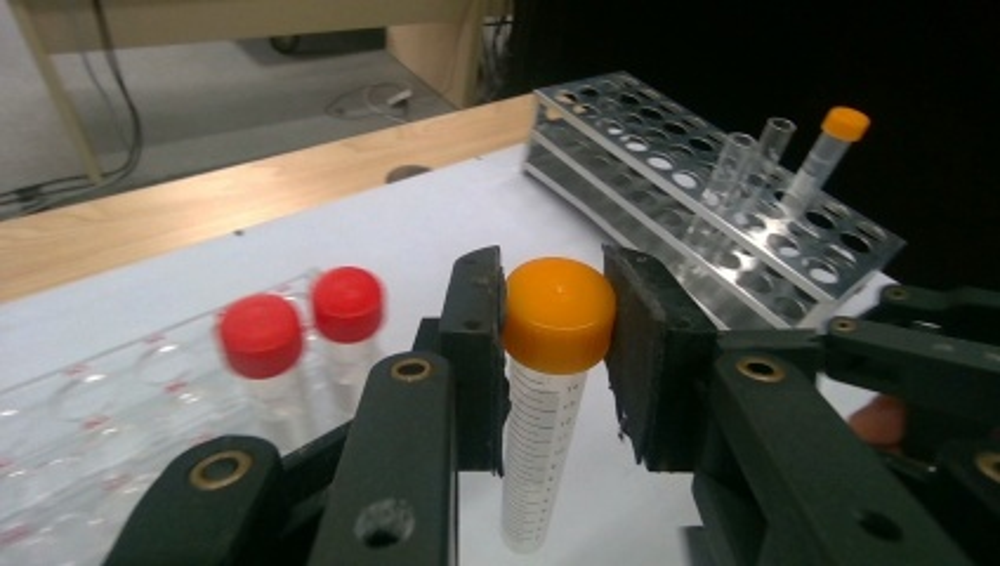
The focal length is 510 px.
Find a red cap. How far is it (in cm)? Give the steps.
Location: (258, 321)
Endpoints: (250, 298), (273, 375)
Span in the image = √((273 - 250)² + (375 - 298)²) = 80 px
Physical span ≈ 2.1 cm
Depth = focal length · physical span / span in the image = 510 · 2.1 / 80 = 13.4 cm
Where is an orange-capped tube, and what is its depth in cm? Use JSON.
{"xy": [560, 295], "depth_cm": 10.1}
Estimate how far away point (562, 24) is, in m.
1.321
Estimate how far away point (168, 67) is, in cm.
182.4
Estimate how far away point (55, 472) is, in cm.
15.2
